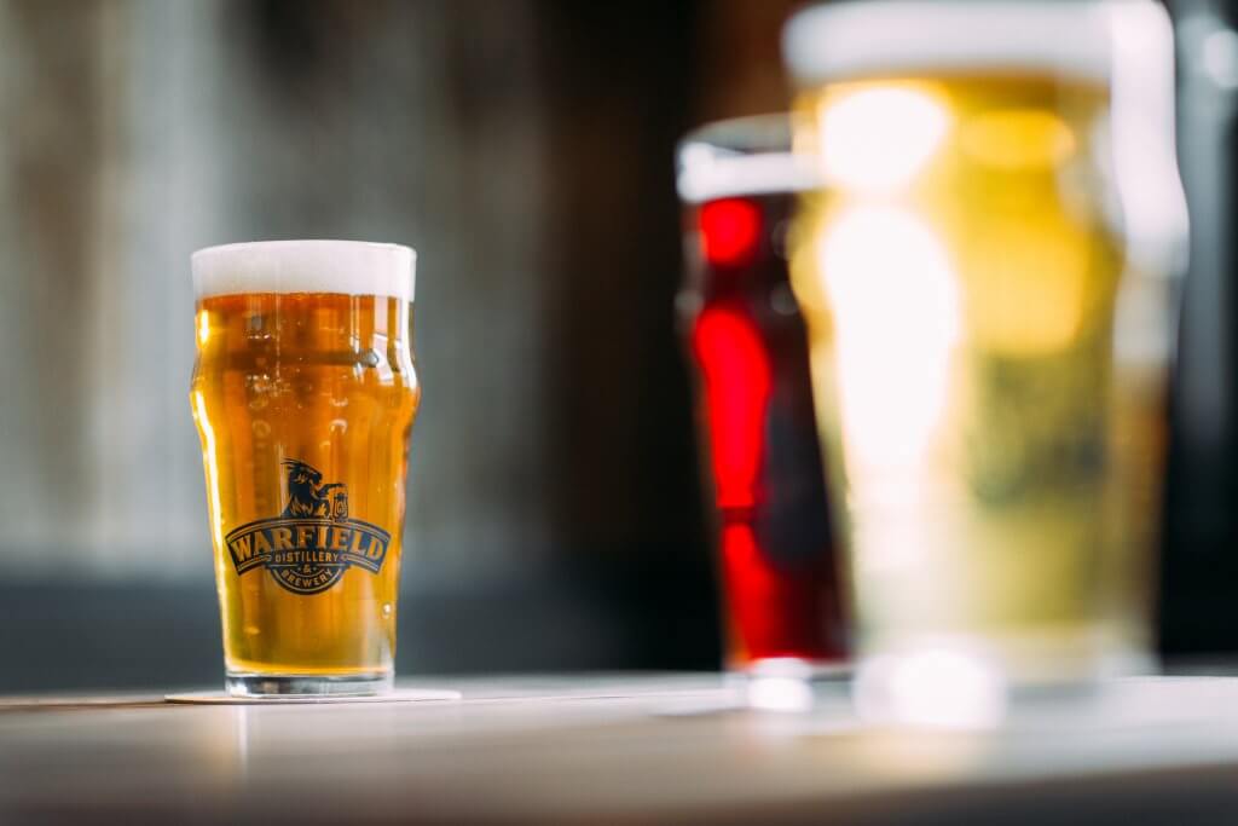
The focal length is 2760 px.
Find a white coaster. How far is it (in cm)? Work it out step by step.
Pixel: (312, 699)
Endpoints: (163, 699), (461, 695)
Size in pixels = √((461 - 163)² + (699 - 695)²) = 298 px
Real size ≈ 9.8 cm
Depth = focal length × real size / size in pixels = 2760 × 9.8 / 298 = 90.8 cm
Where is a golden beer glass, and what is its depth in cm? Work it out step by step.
Pixel: (306, 456)
Endpoints: (299, 241), (310, 693)
Size in pixels = √((310 - 299)² + (693 - 241)²) = 452 px
Real size ≈ 15.4 cm
Depth = focal length × real size / size in pixels = 2760 × 15.4 / 452 = 94.0 cm
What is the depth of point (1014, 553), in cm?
67.9
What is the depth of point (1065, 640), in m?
0.677
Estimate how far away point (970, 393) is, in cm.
68.1
